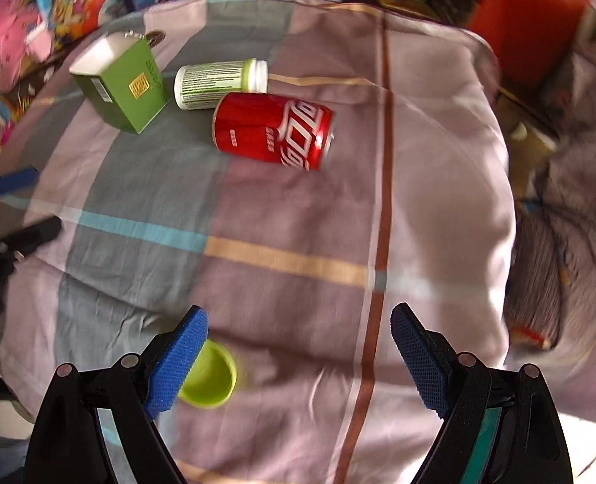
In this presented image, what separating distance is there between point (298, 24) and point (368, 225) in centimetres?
33.5

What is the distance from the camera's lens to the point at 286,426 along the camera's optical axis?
15.9 centimetres

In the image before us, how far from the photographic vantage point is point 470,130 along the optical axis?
19.2 cm

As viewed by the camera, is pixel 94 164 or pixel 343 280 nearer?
pixel 343 280

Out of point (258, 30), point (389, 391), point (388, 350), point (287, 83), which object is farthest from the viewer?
point (258, 30)

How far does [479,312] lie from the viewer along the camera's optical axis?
166 millimetres

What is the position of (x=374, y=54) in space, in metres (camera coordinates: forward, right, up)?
(0.253, 0.097, 0.239)

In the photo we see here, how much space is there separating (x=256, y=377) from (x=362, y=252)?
12.6 centimetres

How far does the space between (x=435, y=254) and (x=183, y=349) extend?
0.197 m

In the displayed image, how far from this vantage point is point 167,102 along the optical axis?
0.796ft

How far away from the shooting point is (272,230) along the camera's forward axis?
0.673 feet

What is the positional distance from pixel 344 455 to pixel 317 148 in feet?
0.798

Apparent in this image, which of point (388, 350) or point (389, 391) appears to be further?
point (388, 350)

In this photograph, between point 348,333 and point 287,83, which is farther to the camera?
point 287,83

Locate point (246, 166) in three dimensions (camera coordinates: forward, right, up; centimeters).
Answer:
(22.1, -4.7, 6.8)

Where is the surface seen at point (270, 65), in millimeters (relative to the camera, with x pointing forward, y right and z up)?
(263, -35, 218)

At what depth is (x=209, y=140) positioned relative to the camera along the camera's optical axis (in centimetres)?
22.7

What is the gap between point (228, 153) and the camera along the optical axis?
0.224 meters

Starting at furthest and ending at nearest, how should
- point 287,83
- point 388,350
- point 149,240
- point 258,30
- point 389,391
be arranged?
point 258,30 → point 287,83 → point 149,240 → point 388,350 → point 389,391

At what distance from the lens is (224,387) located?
0.530ft

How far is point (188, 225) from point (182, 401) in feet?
0.484

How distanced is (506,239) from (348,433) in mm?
205

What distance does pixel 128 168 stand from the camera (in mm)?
216
